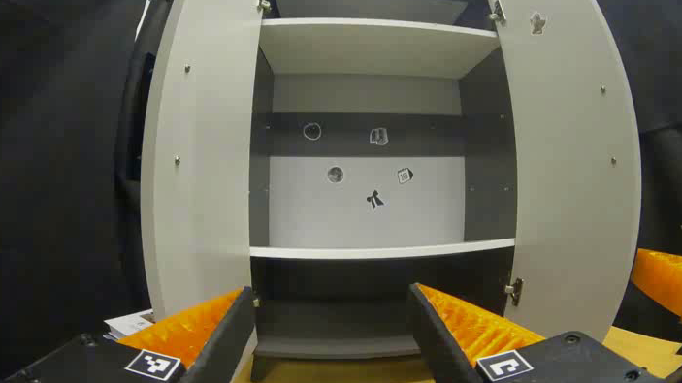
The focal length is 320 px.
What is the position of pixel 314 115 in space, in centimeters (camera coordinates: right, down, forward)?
(-6.1, -19.8, 69.6)

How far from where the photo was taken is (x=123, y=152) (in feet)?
2.624

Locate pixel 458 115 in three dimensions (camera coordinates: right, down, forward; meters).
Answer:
(0.290, -0.205, 0.703)

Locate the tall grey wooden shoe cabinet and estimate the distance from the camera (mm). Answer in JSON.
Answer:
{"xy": [374, 94], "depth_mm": 696}

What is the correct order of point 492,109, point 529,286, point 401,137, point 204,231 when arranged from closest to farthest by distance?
point 204,231 → point 529,286 → point 492,109 → point 401,137

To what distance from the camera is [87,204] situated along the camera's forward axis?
2.241 ft

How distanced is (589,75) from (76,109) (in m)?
1.120

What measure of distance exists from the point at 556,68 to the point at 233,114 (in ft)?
1.530

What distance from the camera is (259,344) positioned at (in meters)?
0.455

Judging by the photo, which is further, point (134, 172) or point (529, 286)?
point (134, 172)

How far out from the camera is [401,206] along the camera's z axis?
2.350ft

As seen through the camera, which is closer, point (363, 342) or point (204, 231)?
point (204, 231)

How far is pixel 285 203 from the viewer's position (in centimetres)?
71.0

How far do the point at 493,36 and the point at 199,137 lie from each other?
54.2cm

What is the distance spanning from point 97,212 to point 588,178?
1.123 metres

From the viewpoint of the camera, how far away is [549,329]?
0.343 m

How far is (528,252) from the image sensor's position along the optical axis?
16.92 inches

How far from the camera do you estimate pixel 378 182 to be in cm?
71.1
